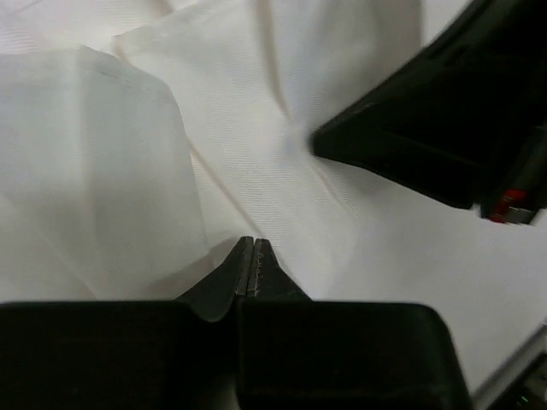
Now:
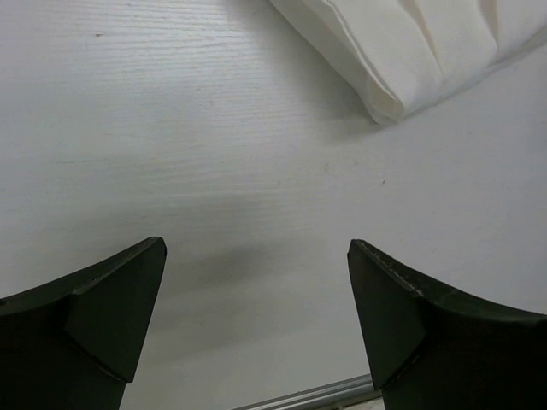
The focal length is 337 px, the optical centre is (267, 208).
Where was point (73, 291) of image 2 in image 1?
on the gripper
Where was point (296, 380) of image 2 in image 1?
out of view
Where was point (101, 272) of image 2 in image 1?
on the gripper
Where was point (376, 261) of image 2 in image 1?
on the gripper
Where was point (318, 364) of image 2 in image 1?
out of view
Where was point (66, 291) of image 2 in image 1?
on the gripper
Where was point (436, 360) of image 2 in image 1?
on the gripper
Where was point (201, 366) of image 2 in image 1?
out of view
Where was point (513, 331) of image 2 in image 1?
on the gripper
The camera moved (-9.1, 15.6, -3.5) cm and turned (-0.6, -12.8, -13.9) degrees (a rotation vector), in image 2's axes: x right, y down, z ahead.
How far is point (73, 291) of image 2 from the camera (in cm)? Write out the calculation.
Match in image 1: it moves with the camera, so can't triangulate
Estimated depth ≈ 8.5 cm
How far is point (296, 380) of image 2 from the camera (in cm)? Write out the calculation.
Match in image 1: out of view, so can't triangulate
Estimated depth ≈ 29.5 cm
